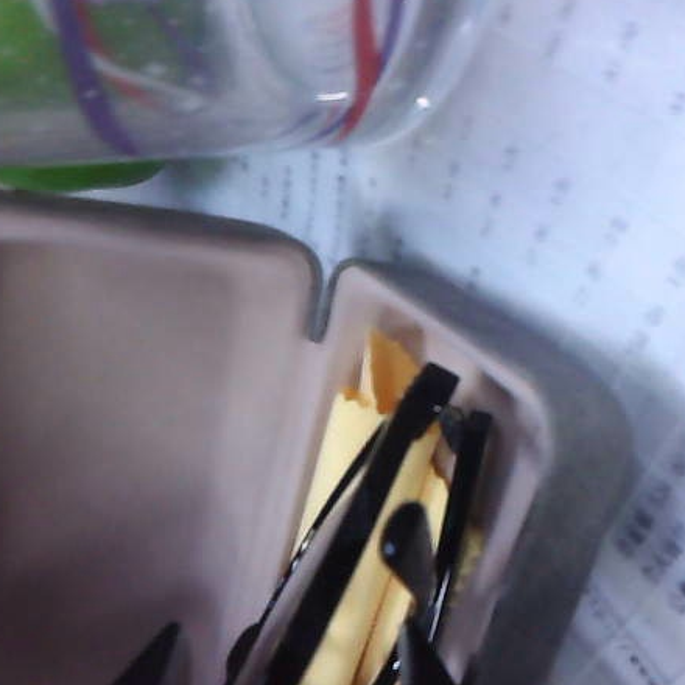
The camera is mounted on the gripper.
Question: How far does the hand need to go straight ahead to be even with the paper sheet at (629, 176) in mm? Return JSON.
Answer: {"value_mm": 30}

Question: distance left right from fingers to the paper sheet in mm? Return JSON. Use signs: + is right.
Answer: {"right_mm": 43}

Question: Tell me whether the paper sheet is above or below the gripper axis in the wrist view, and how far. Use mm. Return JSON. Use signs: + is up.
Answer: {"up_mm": 52}

